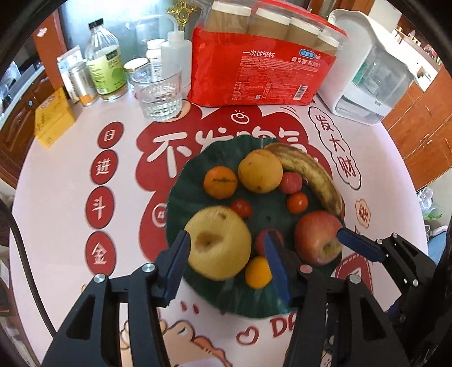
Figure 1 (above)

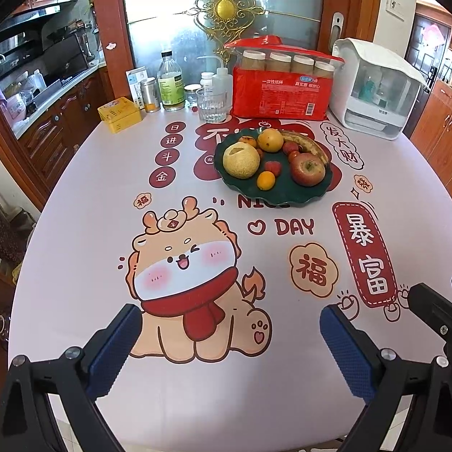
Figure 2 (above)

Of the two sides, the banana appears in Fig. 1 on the right.
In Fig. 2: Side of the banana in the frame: right.
